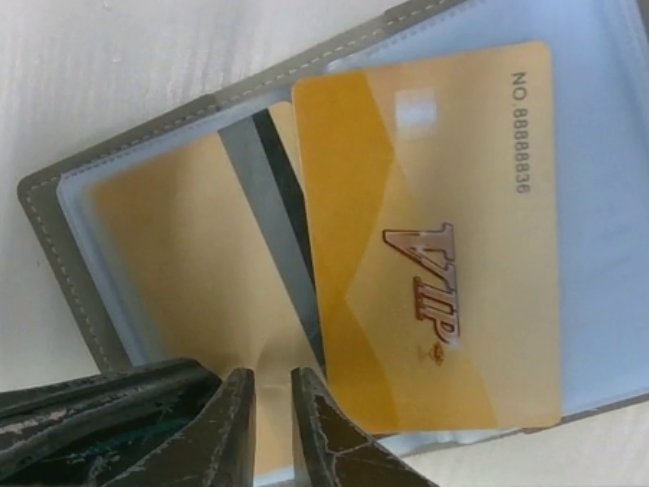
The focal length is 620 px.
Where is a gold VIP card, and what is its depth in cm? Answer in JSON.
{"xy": [422, 133], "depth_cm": 13.7}
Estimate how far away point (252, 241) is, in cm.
15.2
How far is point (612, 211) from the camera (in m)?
0.134
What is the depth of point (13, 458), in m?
0.113
